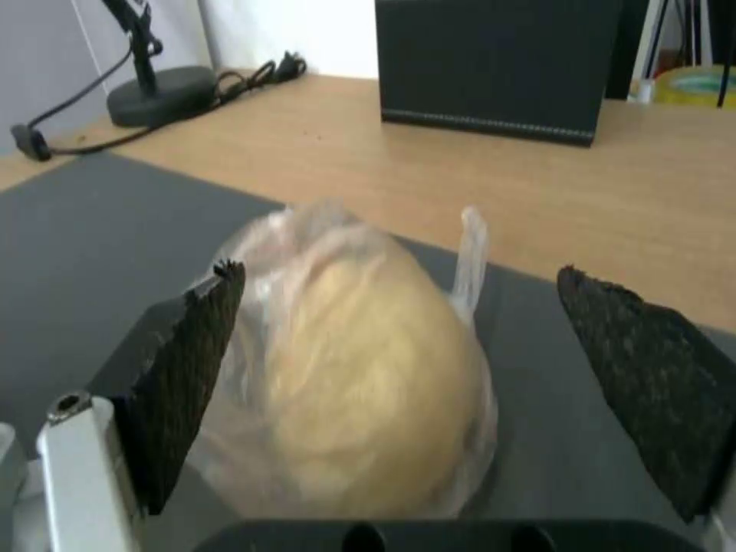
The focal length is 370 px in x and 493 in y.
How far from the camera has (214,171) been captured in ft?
1.18

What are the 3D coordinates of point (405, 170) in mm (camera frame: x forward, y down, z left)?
(315, -66, -29)

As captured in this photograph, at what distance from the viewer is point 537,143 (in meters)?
0.32

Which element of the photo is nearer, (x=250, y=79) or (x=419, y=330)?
(x=419, y=330)

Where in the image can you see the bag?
(353,383)

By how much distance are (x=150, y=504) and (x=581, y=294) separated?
0.392 ft

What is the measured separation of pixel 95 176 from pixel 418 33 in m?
0.34

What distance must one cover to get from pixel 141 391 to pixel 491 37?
1.042 ft

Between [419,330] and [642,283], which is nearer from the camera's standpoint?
[419,330]

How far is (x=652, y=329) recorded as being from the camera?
0.286 feet

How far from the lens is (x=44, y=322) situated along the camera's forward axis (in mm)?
219

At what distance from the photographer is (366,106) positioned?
442 millimetres

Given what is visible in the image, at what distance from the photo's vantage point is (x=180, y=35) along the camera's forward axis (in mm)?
663

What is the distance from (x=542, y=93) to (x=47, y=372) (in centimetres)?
35.7

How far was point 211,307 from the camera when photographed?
10.3cm

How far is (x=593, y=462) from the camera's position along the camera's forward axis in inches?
5.54

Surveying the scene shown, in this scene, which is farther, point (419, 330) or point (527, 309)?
point (527, 309)

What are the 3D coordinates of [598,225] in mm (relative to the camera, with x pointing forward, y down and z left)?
(227, -23, -138)
